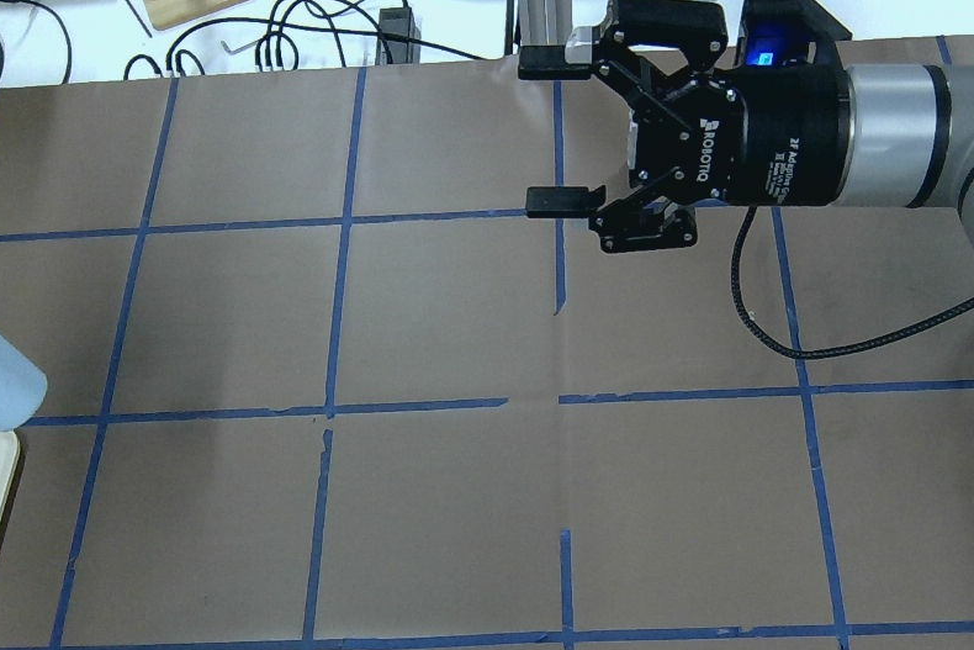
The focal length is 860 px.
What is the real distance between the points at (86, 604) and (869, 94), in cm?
79.5
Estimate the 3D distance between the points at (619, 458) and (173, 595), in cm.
45.0
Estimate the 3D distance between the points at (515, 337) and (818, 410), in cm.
31.8
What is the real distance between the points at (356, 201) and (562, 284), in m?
0.266
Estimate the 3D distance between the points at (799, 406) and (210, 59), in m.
0.948
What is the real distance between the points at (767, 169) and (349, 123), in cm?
72.9
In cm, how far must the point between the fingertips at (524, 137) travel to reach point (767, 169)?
13.5
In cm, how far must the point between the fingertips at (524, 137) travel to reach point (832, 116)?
16.5
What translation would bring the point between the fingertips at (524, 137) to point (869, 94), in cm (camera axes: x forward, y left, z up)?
-4.5, -17.8, 0.8
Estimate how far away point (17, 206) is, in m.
1.034
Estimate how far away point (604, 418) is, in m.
0.871
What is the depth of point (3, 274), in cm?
99.1
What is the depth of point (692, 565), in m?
0.803
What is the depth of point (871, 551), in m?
0.803
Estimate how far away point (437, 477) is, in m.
0.860
